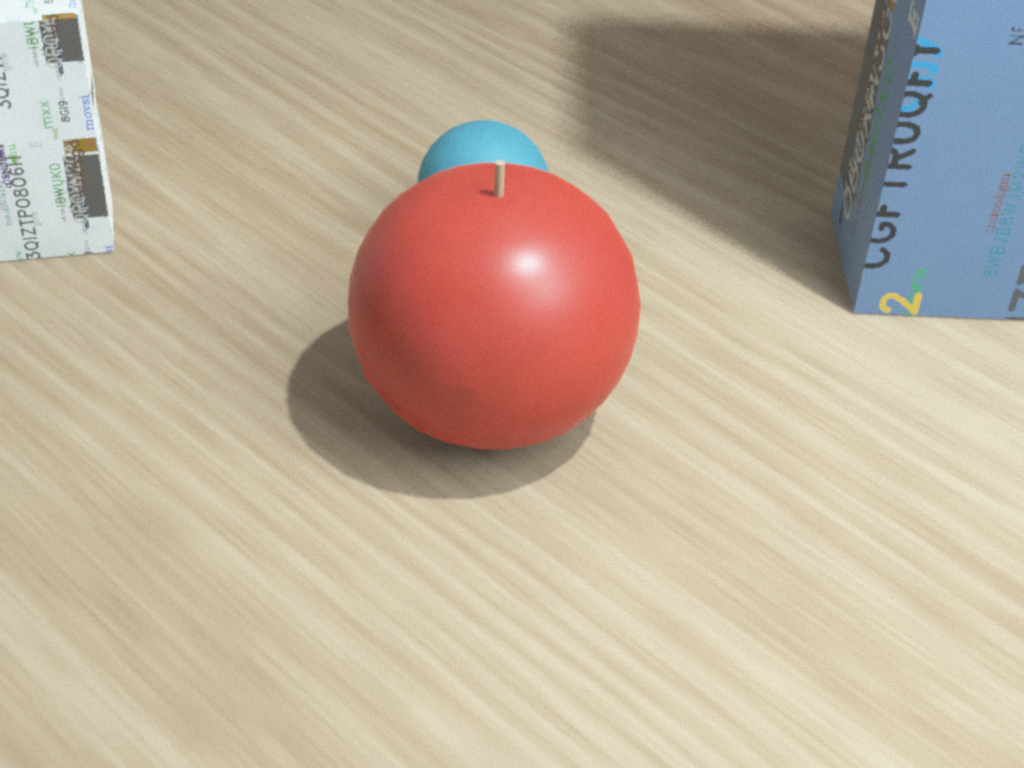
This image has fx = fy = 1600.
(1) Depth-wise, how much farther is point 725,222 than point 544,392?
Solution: Compared with point 544,392, point 725,222 is farther from the lens by 127 mm.
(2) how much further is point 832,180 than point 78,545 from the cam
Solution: Relative to the camera, point 832,180 is deeper than point 78,545 by 142 mm.
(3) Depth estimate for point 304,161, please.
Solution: Point 304,161 is at a depth of 559 mm.
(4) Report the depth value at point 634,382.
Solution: The camera is separated from point 634,382 by 478 mm.
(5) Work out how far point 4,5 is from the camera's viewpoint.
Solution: Point 4,5 lies at roughly 461 mm from the camera.
